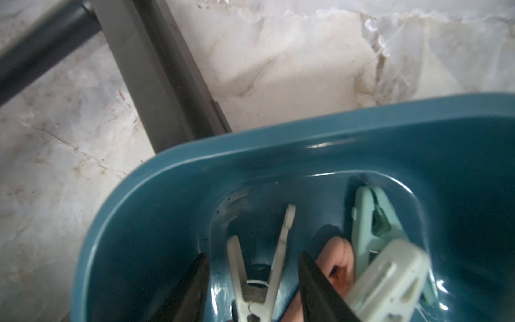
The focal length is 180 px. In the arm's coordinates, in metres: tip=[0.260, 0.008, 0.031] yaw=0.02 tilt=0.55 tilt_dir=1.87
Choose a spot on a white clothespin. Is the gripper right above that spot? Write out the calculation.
White clothespin: at (275, 270)
Where the gripper would land: (258, 251)
Error right in the picture ~ 0.011 m
Error up in the picture ~ -0.006 m
Picture right, in the arm's axes = (cos(yaw), sin(yaw)) = (cos(0.02), sin(0.02)) = (1.000, 0.020)
Picture up, in the arm's axes = (-sin(yaw), cos(yaw)) = (-0.020, 1.000)
Move = error right * picture right + error up * picture up = 0.011 * (1.000, 0.020) + (-0.006) * (-0.020, 1.000) = (0.011, -0.006) m
New position = tip + move = (0.260, 0.008) + (0.011, -0.006) = (0.271, 0.002) m
Length of the move = sqrt(0.011**2 + (-0.006)**2) = 0.013 m
Lined up (within 0.02 m)? 0.013 < 0.02, so yes
